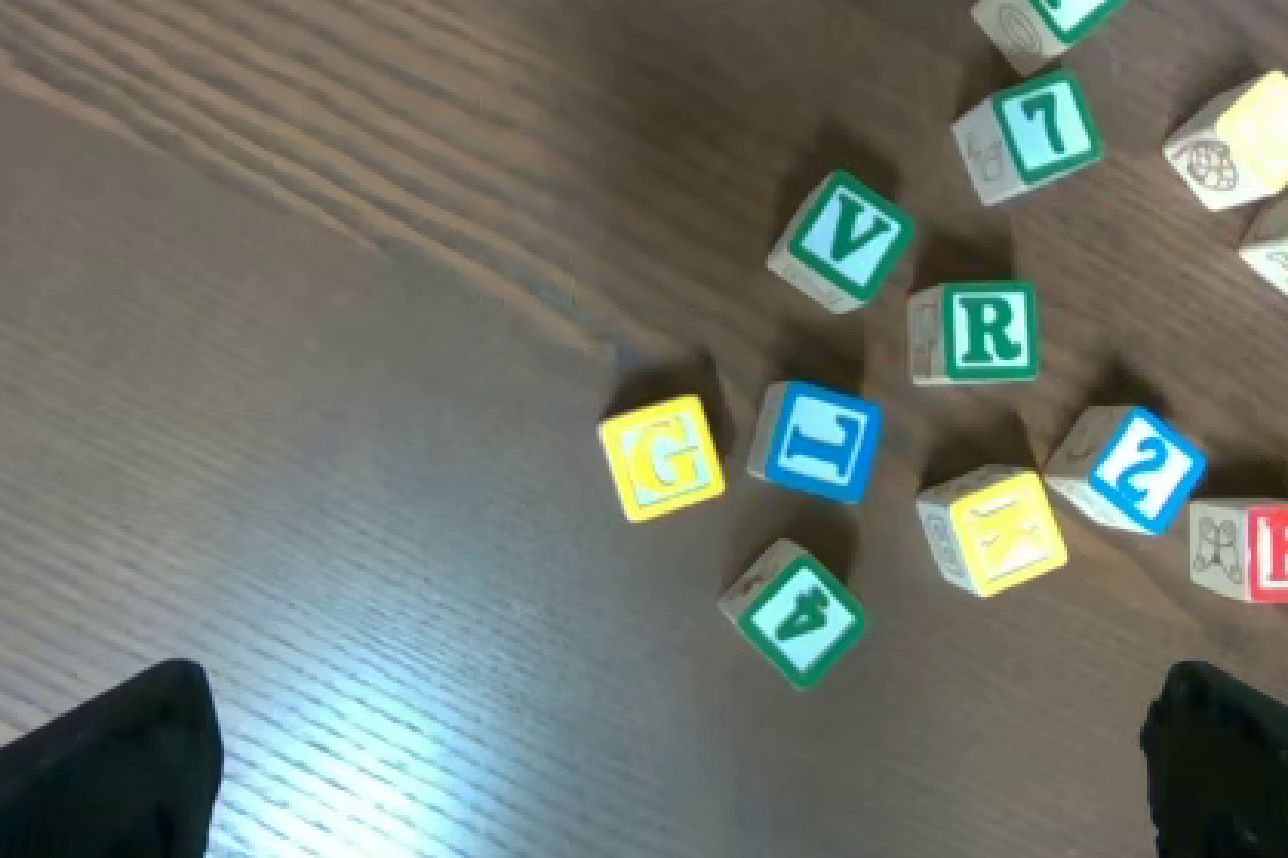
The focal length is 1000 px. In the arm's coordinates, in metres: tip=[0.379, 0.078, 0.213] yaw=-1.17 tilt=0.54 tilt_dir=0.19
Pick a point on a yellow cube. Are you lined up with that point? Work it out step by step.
Yellow cube: pixel (656, 441)
Where the gripper would land: (580, 526)
Gap right in the image ≈ 0.020 m
Gap up in the image ≈ 0.026 m
Image right, in the arm's axes = (cos(yaw), sin(yaw)) = (cos(-1.17), sin(-1.17)) = (0.390, -0.921)
Image up, in the arm's axes = (-sin(yaw), cos(yaw)) = (0.921, 0.390)
Move = gap right × image right + gap up × image up = 0.020 × (0.390, -0.921) + 0.026 × (0.921, 0.390) = (0.032, -0.008) m
Goal = tip + move = (0.379, 0.078) + (0.032, -0.008) = (0.411, 0.070) m
Distance to move = √(0.032² + (-0.008)²) = 0.033 m
Lined up (within 0.02 m)? 0.033 ≥ 0.02, so no
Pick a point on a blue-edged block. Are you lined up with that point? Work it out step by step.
Blue-edged block: pixel (822, 429)
Where the gripper would land: (580, 526)
Gap right in the image ≈ 0.068 m
Gap up in the image ≈ 0.031 m
Image right, in the arm's axes = (cos(yaw), sin(yaw)) = (cos(-1.17), sin(-1.17)) = (0.390, -0.921)
Image up, in the arm's axes = (-sin(yaw), cos(yaw)) = (0.921, 0.390)
Move = gap right × image right + gap up × image up = 0.068 × (0.390, -0.921) + 0.031 × (0.921, 0.390) = (0.055, -0.051) m
Goal = tip + move = (0.379, 0.078) + (0.055, -0.051) = (0.434, 0.027) m
Distance to move = √(0.055² + (-0.051)²) = 0.075 m
Lined up (within 0.02 m)? 0.075 ≥ 0.02, so no
